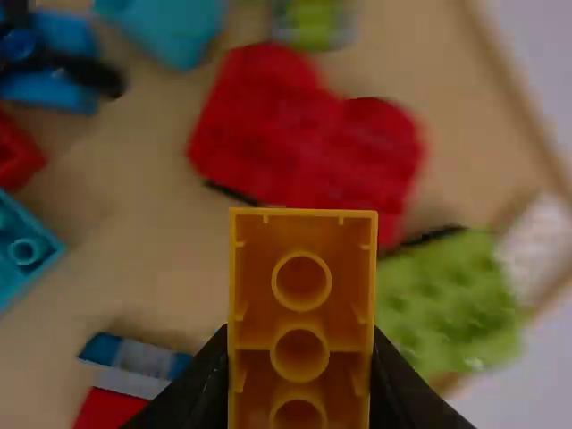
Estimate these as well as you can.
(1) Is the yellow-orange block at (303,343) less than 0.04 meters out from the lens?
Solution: Nope.
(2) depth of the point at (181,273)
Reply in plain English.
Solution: I'd estimate 0.157 meters.
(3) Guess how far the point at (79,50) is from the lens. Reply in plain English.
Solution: Roughly 0.128 meters from the viewpoint.
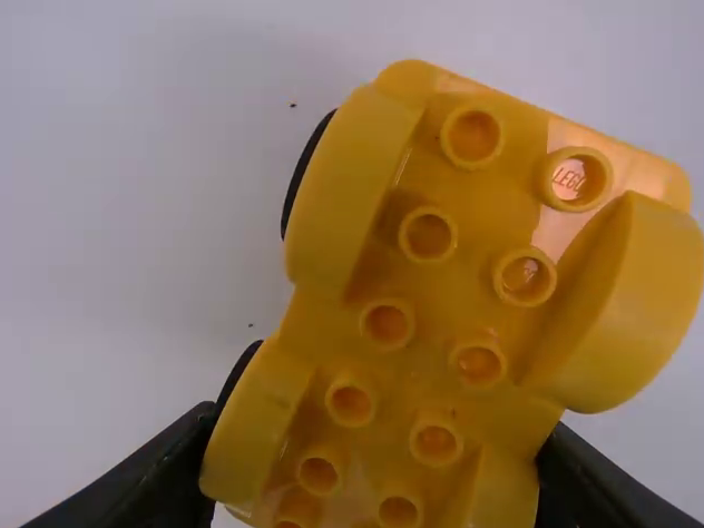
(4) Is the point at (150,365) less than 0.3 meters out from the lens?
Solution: Yep.
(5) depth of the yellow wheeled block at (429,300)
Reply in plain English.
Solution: I'd estimate 0.070 meters.
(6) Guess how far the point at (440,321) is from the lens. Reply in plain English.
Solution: Roughly 0.070 meters from the viewpoint.
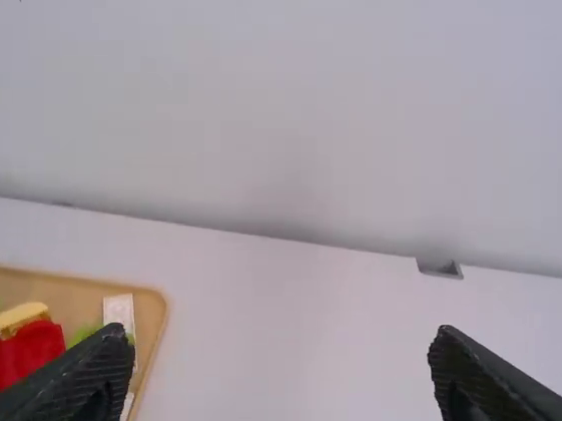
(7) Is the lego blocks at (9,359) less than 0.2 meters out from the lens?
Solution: Nope.
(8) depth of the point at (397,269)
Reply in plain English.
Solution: I'd estimate 0.568 meters.
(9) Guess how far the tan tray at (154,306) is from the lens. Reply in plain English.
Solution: Roughly 0.461 meters from the viewpoint.
